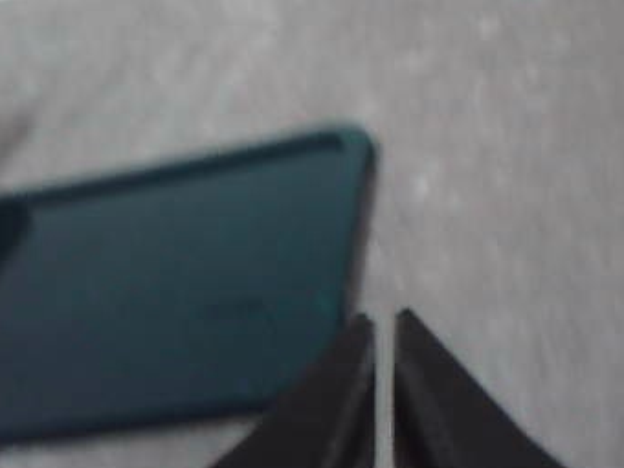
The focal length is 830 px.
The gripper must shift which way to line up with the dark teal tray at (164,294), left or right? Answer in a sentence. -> To bring the tool in line with the dark teal tray, nudge it left.
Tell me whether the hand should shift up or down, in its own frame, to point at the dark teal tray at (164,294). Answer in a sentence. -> In the gripper's own frame, the vertical direction toward the dark teal tray at (164,294) is down.
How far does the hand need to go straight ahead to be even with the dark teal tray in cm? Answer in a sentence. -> The gripper's remaining advance to be level with the dark teal tray is 19.7 cm.
